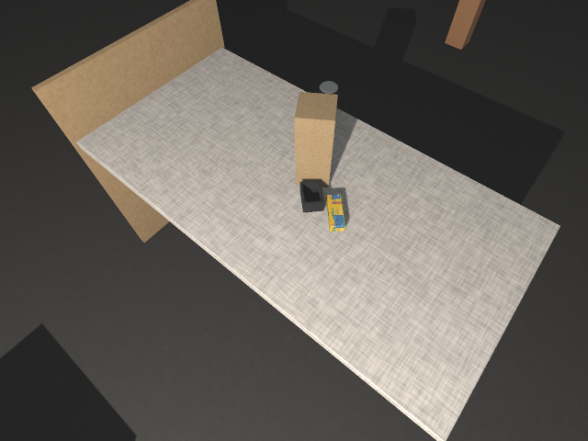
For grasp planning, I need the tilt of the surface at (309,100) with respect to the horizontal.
about 0°

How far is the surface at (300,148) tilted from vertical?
about 0°

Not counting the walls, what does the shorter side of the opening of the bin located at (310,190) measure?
about 1.8 inches

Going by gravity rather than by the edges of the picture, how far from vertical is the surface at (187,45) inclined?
about 0°

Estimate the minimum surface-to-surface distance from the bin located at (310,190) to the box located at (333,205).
about 0.4 inches

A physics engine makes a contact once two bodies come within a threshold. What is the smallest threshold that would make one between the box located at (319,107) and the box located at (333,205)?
about 1.7 inches

